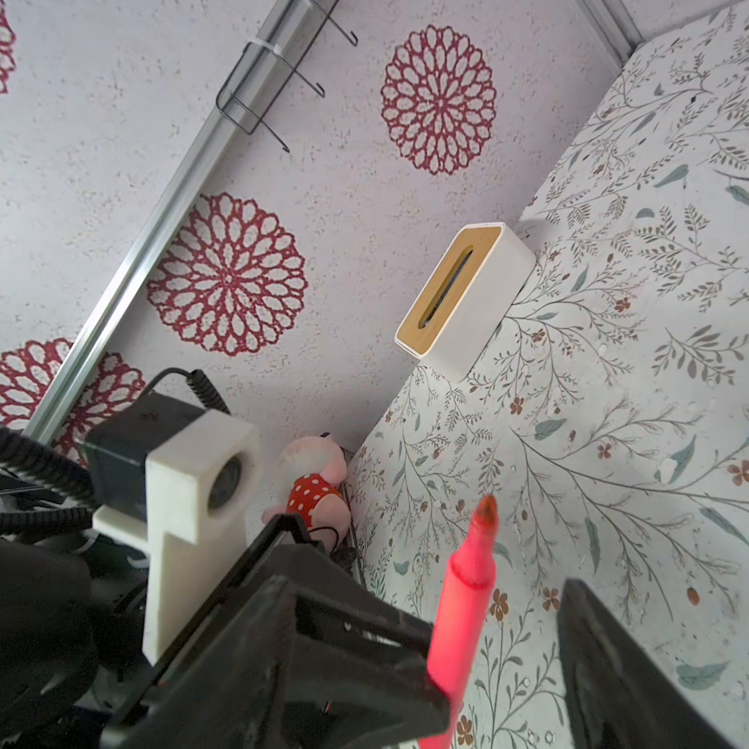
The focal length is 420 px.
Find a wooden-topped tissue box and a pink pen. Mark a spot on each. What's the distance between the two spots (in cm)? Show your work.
Wooden-topped tissue box: pixel (469, 292), depth: about 47.4 cm
Pink pen: pixel (469, 583), depth: about 12.1 cm
Difference in the image plane: about 14.0 cm
Depth difference = 47.4 - 12.1 = 35.3 cm
Distance = sqrt(difference in the image plane^2 + depth difference^2) = sqrt(14.0^2 + 35.3^2) = 38.0 cm
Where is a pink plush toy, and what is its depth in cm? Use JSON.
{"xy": [311, 466], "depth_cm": 58.3}
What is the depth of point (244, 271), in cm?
58.4
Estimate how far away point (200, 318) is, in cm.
58.6
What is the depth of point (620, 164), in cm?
46.5
